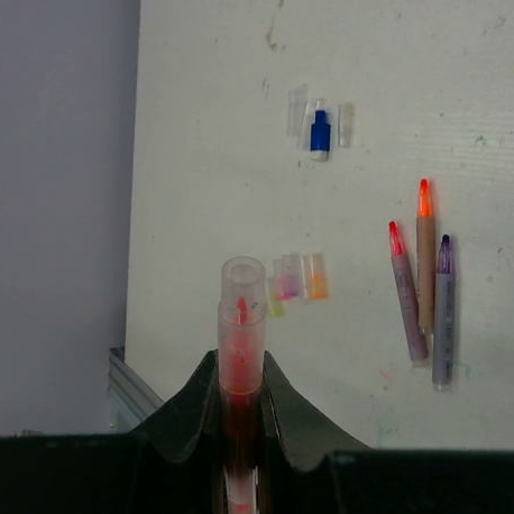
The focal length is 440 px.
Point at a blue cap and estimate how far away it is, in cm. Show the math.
Pixel: (321, 128)
Opposite edges: (320, 110), (320, 150)
Apparent span = 150 − 110 = 40 px
Actual span ≈ 3.4 cm
Distance from the camera = focal length × actual span / apparent span = 440 × 3.4 / 40 = 37.4 cm
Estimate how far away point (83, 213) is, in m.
0.674
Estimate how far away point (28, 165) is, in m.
0.610
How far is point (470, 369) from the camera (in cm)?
28.5
